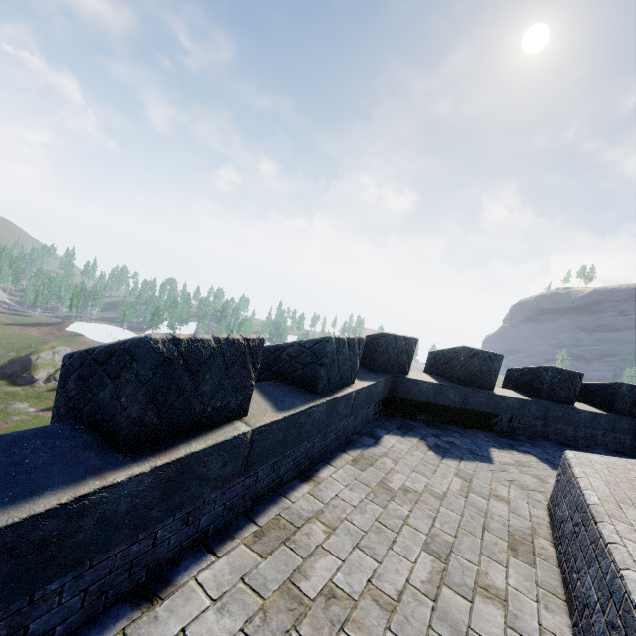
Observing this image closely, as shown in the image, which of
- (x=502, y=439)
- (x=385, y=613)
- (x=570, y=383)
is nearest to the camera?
(x=385, y=613)

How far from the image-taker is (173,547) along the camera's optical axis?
8.87 ft

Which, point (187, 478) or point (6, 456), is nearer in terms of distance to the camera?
point (6, 456)

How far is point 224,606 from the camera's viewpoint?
249cm

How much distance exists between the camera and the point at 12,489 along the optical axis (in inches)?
72.2

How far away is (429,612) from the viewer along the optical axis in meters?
2.86

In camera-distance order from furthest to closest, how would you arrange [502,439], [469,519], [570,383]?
[570,383] > [502,439] > [469,519]

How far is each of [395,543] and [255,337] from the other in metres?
2.84

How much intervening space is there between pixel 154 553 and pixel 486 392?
323 inches

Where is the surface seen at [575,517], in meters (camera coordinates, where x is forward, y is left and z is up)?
(3.84, -3.11, -2.41)

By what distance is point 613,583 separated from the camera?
8.50 ft

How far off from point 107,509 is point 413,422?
6954 millimetres

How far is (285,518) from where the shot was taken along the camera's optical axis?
362cm

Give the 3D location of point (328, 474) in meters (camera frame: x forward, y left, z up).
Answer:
(4.68, -0.15, -2.31)

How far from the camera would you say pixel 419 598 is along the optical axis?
2990 mm

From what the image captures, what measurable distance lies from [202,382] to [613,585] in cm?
380

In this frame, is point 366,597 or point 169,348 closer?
point 169,348

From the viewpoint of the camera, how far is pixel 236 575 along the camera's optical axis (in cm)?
277

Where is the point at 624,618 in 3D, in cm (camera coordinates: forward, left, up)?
(231, -223, -219)

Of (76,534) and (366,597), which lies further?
(366,597)

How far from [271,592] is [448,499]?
318 centimetres

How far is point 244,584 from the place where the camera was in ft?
8.91

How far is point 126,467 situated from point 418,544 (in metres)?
3.31
